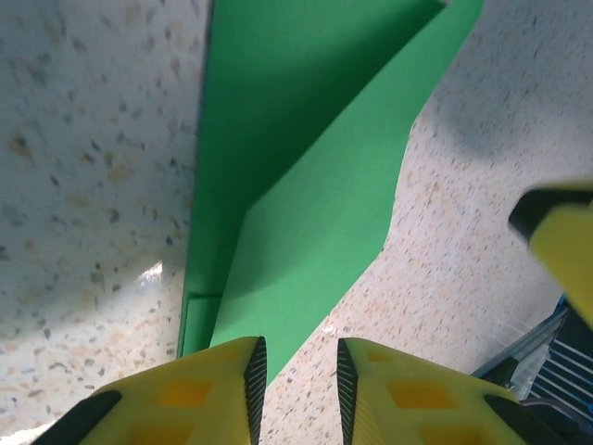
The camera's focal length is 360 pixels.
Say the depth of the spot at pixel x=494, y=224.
Looks like 10.0 in.
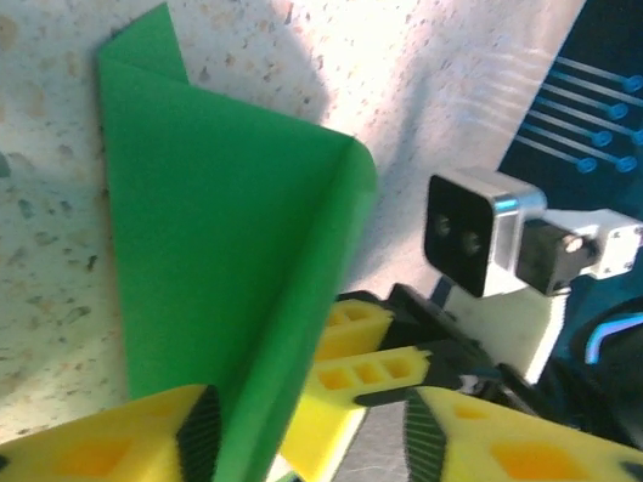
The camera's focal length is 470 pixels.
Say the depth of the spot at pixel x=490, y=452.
Looks like 2.7 in.
